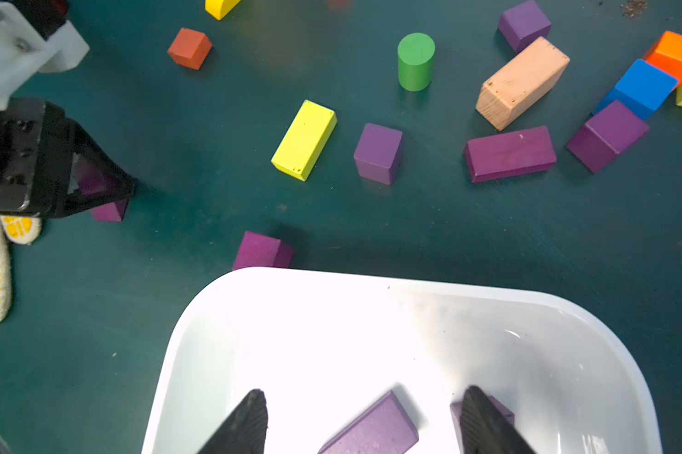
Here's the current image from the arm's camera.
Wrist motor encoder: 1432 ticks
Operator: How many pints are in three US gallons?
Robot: There are 24 pints in three US gallons.
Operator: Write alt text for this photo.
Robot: Colorful blocks lie scattered on a dark green surface beside a white bin, with robot grippers in view.
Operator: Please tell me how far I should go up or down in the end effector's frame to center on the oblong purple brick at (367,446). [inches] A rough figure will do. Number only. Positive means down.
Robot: +4
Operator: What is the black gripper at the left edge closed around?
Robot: A purple block
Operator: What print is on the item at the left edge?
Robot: A yellow citrus slice
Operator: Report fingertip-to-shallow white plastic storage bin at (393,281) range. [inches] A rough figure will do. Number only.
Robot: 3
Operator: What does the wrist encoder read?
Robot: The wrist motor encoder reads 1432 ticks.
